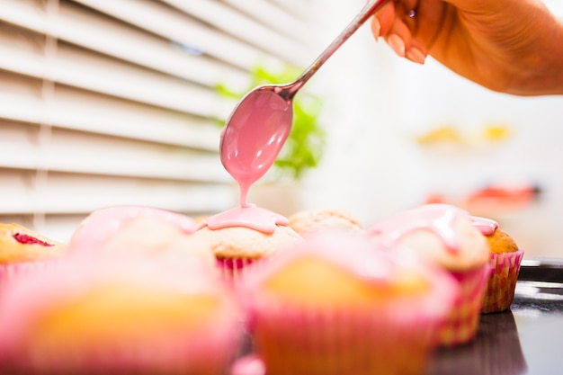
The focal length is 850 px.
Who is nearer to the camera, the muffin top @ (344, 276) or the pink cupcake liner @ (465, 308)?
the muffin top
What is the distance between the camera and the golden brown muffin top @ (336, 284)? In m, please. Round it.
0.32 m
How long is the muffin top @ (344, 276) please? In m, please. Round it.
0.08 m
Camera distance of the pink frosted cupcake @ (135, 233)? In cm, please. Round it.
38 cm
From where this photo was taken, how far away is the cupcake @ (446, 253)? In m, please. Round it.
0.40 m
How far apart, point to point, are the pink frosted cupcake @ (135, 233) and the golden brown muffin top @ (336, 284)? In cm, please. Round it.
11 cm
